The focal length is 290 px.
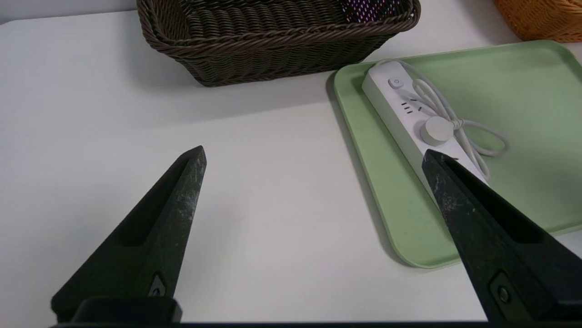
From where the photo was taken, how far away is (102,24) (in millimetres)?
410

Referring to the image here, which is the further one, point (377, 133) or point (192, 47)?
point (377, 133)

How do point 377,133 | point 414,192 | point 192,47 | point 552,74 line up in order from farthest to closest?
point 552,74, point 377,133, point 414,192, point 192,47

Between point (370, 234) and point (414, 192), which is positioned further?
point (414, 192)

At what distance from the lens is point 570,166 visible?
0.364 metres

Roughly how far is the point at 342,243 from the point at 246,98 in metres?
0.211

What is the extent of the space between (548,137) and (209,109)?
0.441m

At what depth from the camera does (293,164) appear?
33.9 cm

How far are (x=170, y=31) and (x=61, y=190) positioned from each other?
0.206 m

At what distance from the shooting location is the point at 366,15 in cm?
39.8

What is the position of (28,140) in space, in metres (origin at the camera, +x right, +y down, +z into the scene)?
(-0.296, -0.029, 0.328)

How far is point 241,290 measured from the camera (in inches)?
10.96

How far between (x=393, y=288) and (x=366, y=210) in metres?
0.082

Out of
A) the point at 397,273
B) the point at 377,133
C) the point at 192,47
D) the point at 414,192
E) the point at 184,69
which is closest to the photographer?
the point at 192,47

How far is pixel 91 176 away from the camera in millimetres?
315

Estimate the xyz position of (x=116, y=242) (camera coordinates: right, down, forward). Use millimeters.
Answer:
(-45, 20, 75)

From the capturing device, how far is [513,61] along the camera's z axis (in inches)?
17.19

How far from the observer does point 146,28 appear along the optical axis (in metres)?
0.275

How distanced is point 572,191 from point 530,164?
5.2cm

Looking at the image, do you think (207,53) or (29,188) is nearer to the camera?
(207,53)

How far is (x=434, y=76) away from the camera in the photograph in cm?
41.0

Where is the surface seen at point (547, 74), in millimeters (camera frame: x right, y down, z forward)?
(381, -135, 430)

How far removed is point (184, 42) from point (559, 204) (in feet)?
1.479
